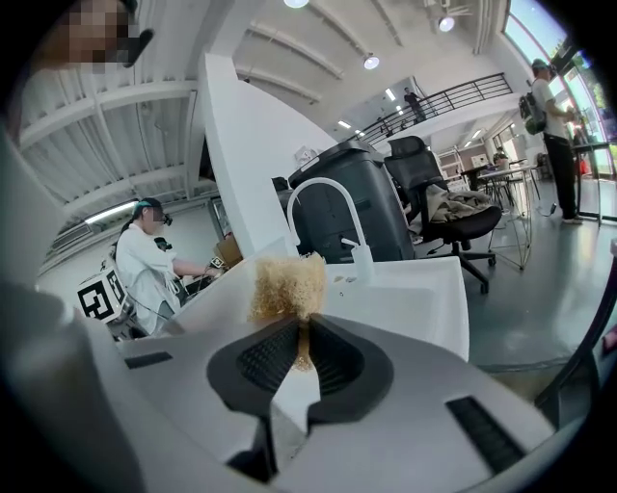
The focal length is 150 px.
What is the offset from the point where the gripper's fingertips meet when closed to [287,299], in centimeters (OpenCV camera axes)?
(-0.8, -0.8, 0.2)

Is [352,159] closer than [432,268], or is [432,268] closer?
[432,268]

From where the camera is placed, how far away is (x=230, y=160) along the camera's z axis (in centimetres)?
62.1

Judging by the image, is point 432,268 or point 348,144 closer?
point 432,268

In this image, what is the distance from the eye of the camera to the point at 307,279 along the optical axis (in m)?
0.109

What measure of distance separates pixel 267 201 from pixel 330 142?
10.848 feet

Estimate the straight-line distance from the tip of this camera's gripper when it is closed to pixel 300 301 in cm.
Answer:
0.8

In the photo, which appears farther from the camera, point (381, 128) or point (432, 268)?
point (381, 128)

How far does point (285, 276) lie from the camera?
0.362 ft

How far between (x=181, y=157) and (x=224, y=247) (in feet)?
6.852

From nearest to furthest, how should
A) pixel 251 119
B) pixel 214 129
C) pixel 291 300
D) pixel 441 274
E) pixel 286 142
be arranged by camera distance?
1. pixel 291 300
2. pixel 441 274
3. pixel 214 129
4. pixel 251 119
5. pixel 286 142

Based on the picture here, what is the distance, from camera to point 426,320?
209 millimetres

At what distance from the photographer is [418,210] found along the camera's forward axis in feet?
3.006

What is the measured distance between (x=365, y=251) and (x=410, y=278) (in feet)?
0.485

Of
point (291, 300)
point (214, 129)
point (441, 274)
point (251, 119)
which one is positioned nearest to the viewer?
point (291, 300)

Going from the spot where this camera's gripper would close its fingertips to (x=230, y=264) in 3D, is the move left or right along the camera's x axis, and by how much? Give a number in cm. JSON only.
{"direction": "left", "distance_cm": 82.3}

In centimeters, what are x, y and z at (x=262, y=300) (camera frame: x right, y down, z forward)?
(-3.7, 4.9, 11.4)

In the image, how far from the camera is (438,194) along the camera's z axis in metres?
0.827

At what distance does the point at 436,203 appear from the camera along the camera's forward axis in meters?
0.782

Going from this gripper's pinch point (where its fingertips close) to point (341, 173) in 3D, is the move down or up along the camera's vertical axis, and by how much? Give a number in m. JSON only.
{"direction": "up", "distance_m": 0.408}

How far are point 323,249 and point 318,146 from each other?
2.767m

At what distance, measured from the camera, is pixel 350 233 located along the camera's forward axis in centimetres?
76.4

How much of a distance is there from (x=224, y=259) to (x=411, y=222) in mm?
1773

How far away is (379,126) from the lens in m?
4.414

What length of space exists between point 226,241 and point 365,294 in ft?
5.087

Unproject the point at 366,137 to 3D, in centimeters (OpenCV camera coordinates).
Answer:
(240.3, -421.2, 482.1)

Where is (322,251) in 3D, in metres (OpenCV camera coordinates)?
(0.102, 0.061, 0.933)
